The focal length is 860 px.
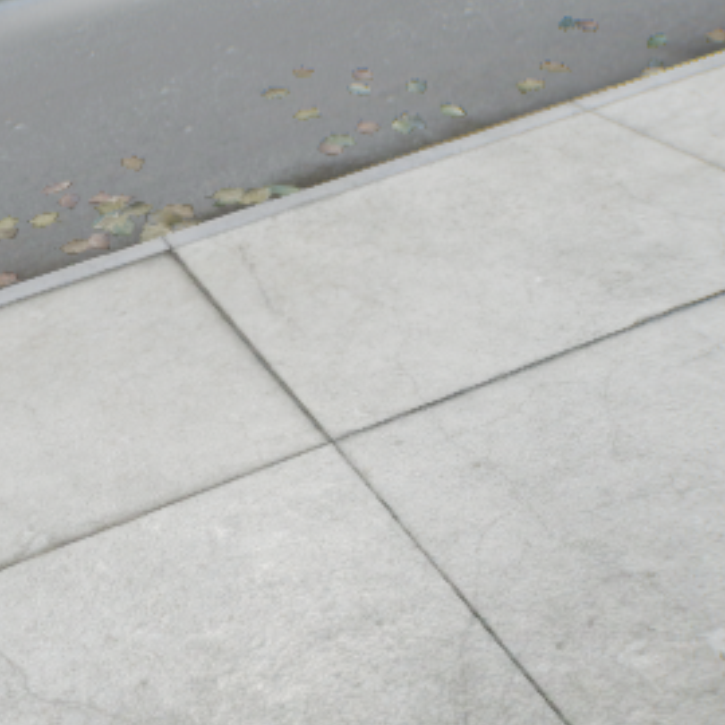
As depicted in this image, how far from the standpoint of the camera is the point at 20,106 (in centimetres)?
547

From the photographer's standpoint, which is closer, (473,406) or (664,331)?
(473,406)

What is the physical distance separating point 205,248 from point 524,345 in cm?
130

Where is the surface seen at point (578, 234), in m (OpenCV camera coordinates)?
(0.70, -0.39, 3.21)

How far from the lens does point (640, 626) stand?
1820 millimetres

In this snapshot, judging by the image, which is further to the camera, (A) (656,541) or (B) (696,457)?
(B) (696,457)

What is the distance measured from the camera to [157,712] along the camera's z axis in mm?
1657

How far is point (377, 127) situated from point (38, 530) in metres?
3.10

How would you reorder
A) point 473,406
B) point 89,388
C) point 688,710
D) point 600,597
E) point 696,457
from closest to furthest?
point 688,710, point 600,597, point 696,457, point 473,406, point 89,388

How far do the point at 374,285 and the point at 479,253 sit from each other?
1.27 ft

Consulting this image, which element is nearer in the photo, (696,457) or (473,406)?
(696,457)

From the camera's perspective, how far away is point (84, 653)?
70.5 inches

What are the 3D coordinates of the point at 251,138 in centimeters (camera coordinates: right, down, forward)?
(-60, -109, 472)

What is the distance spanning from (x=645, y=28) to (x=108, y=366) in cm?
394

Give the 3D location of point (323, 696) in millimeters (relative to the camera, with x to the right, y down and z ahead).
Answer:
(-76, 689, 1685)

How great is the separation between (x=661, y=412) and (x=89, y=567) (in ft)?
5.03

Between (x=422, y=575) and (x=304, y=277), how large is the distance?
56.1 inches

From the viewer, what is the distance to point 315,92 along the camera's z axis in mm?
5156

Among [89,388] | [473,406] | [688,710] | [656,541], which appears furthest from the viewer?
[89,388]

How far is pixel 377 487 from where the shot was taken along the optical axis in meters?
2.21

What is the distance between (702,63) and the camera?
4371 mm

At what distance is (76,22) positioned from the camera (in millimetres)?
6816

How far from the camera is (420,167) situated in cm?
375
